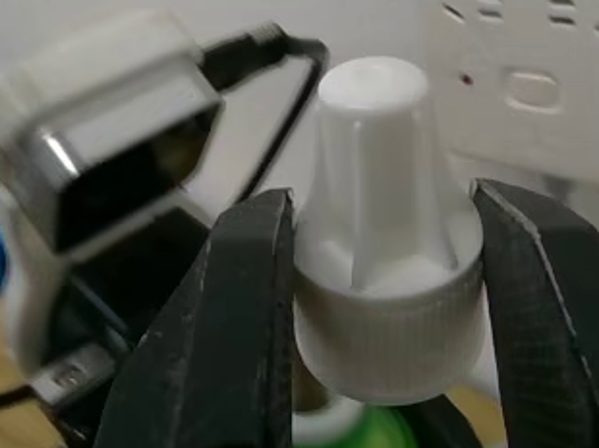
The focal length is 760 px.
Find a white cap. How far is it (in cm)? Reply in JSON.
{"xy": [379, 221], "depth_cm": 9.1}
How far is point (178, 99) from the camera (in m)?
0.154
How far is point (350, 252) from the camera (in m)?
0.094
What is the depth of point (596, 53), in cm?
23.7
